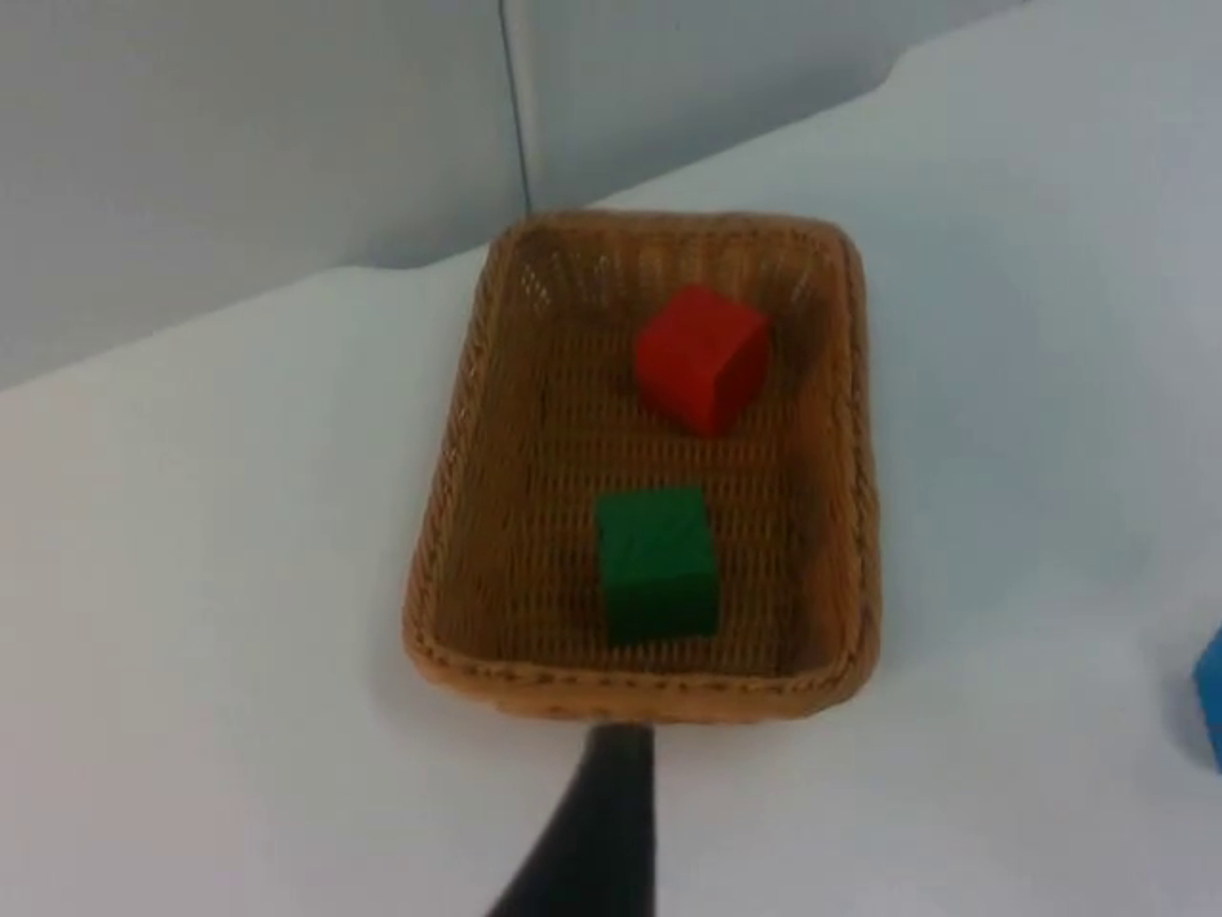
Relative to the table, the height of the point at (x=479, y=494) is 5cm.
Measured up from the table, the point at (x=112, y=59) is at 16cm.
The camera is 47cm above the table.
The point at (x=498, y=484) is 3cm above the table.
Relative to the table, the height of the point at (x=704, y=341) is 6cm.
